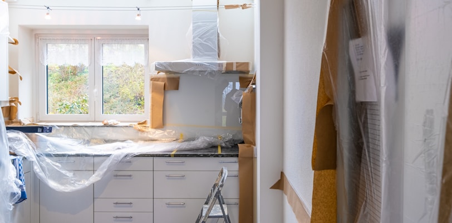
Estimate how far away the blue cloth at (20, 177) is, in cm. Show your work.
Opposite edges: (15, 155), (21, 202)
Physical size: about 31.9 cm
Size in the image = sqrt((21 - 15)^2 + (202 - 155)^2) = 47 px
Focal length: about 300 px
Distance = focal length * physical size / size in the image = 300 * 31.9 / 47 = 203.6 cm
